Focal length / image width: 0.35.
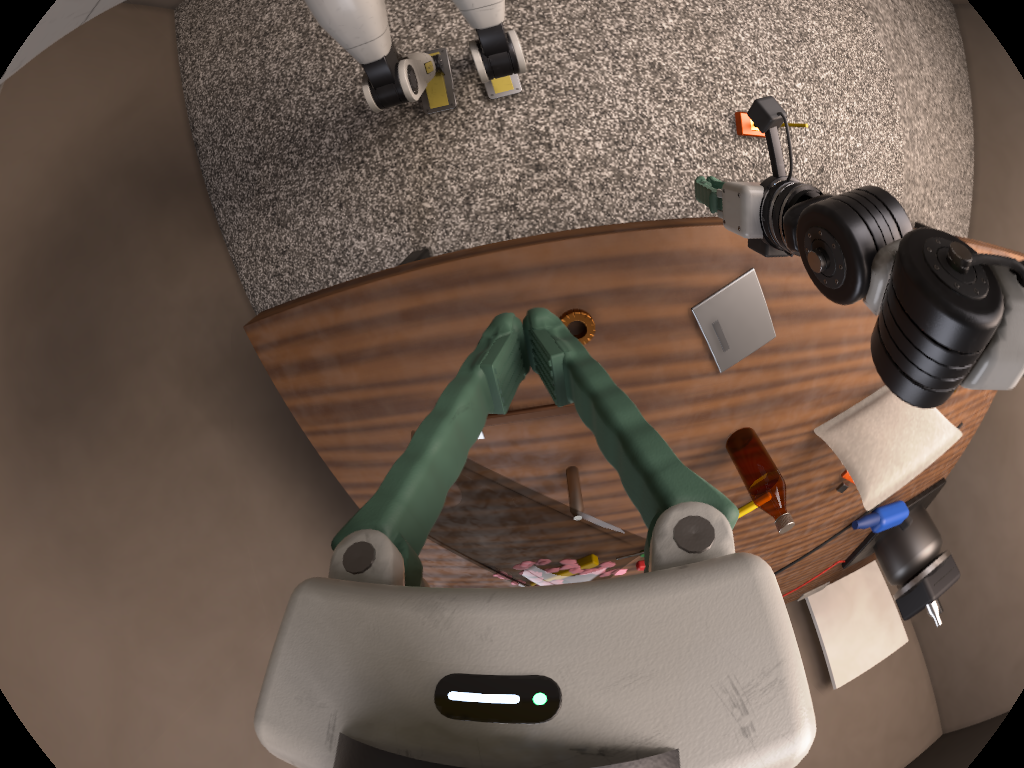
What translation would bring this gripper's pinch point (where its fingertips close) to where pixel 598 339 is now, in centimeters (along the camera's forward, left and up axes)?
(32.4, -11.6, 4.1)

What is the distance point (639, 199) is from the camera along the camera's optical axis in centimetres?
105.1

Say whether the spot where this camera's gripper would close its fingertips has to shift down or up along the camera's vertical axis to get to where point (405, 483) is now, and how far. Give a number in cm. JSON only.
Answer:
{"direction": "down", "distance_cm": 5.1}

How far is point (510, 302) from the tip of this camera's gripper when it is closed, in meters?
0.31

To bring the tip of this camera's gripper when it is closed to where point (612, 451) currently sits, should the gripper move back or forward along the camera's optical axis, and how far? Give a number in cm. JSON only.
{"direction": "back", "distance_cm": 6.8}

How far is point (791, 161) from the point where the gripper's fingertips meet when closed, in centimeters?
26.6

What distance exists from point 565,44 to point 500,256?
96.5cm

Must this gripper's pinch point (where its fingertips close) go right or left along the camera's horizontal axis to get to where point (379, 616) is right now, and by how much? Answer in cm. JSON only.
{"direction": "left", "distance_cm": 3.1}

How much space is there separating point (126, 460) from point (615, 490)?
137.5cm

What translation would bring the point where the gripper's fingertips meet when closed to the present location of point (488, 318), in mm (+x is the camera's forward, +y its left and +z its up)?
(309, 39, 67)

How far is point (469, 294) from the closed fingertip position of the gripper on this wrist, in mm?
311

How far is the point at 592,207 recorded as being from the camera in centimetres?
107.9

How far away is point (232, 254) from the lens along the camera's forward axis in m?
1.14

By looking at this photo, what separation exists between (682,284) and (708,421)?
28.0 cm

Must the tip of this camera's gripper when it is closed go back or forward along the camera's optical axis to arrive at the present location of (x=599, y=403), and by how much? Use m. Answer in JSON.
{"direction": "back", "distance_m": 0.065}

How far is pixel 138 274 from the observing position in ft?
2.25

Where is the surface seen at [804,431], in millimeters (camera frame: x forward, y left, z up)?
(607, -648, -105)

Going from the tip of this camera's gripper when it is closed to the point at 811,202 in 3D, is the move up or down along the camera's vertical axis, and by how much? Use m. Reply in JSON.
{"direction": "up", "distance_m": 0.117}

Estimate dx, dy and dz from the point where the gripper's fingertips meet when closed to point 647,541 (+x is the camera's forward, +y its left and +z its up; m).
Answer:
(-0.100, -0.025, -0.059)

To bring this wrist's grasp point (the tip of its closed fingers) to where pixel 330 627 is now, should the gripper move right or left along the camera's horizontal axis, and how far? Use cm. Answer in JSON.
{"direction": "left", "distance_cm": 4.1}
